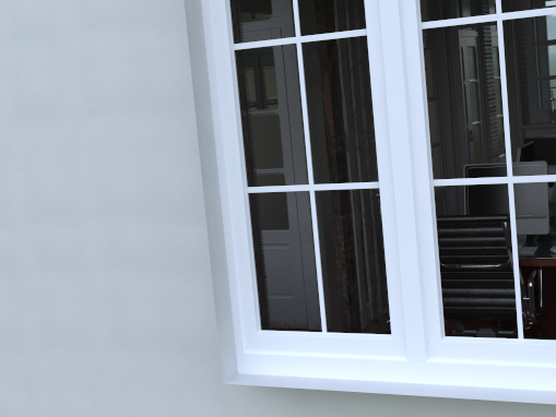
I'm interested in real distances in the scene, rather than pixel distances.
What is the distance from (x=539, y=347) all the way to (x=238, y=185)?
1245 mm

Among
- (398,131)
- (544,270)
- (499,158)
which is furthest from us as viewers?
(499,158)

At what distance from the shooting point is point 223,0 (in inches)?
142

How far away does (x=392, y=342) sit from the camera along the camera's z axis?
3.53m

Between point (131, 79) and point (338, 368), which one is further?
point (131, 79)

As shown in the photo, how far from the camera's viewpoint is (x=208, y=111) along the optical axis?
3.66m

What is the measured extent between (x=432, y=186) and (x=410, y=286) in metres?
0.37

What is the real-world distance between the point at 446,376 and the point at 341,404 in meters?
0.52

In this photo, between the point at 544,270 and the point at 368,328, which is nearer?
the point at 544,270

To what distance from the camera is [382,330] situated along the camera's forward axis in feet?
22.5

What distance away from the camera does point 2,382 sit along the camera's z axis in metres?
4.54

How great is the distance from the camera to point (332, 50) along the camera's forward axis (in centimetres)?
645

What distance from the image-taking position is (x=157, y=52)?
391 cm

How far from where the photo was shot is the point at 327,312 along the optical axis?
277 inches

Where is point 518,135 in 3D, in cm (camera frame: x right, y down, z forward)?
(218, -66, 877)

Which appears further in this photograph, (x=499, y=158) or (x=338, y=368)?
(x=499, y=158)

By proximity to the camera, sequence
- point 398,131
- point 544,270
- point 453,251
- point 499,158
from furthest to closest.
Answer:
point 499,158 → point 544,270 → point 453,251 → point 398,131

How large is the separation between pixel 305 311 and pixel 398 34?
397 cm

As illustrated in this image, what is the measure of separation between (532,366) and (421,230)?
593 mm

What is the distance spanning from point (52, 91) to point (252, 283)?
1.25 m

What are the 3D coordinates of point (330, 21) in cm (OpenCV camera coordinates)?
(35, -125, 643)

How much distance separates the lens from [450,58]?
8.92 m

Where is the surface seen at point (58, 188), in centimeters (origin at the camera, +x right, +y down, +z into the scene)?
(-96, -9, 423)
